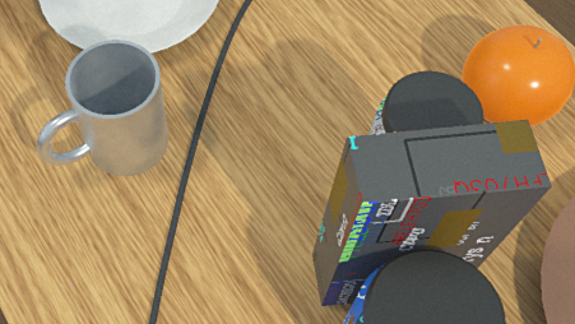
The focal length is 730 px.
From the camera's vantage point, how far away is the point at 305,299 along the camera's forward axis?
1.761 feet

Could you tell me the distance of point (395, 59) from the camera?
64.3 centimetres

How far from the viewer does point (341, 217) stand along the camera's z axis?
1.423 feet

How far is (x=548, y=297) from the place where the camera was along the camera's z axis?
1.742 feet

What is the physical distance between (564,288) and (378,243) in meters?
0.180

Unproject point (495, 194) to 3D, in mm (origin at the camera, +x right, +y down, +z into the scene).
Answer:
(105, 17, 392)

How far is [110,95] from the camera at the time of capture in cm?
57.9

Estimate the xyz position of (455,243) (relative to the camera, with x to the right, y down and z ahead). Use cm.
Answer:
(9.8, 4.8, 45.0)

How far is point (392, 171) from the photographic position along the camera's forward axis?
389 mm

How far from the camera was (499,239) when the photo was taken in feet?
1.490

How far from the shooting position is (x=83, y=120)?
507 millimetres

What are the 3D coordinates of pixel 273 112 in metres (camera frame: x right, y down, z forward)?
(-0.012, -0.041, 0.609)

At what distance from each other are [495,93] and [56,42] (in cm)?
36.6

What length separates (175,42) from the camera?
60.9 centimetres
